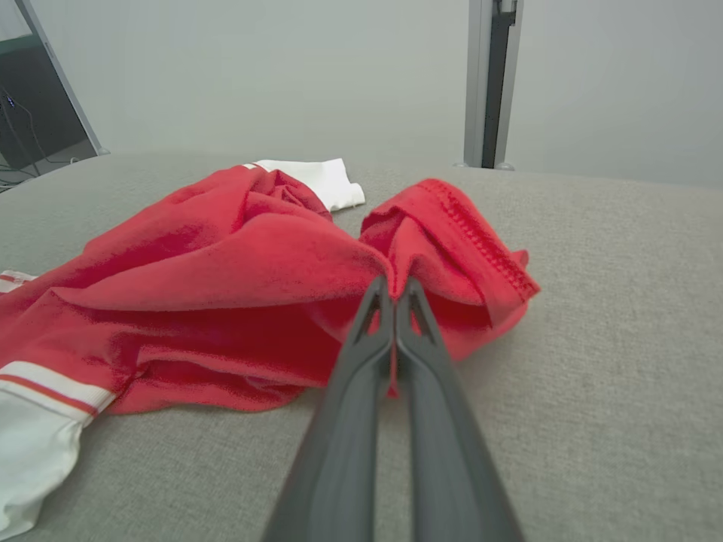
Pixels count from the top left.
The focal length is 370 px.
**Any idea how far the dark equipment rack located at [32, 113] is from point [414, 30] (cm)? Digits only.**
220.9

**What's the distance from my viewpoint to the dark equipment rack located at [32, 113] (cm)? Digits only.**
191.5

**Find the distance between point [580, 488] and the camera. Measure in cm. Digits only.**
13.8

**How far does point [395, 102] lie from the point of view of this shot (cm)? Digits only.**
67.6

